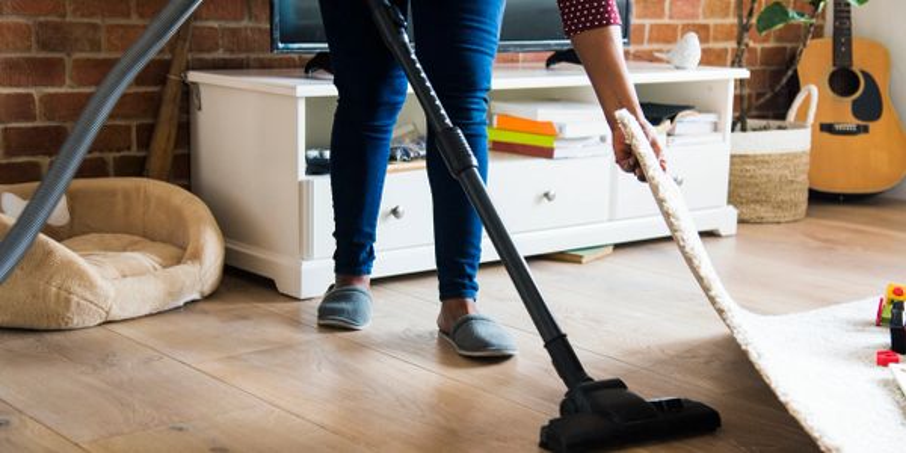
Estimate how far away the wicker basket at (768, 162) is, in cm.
341.2
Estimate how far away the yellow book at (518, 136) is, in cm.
291.6
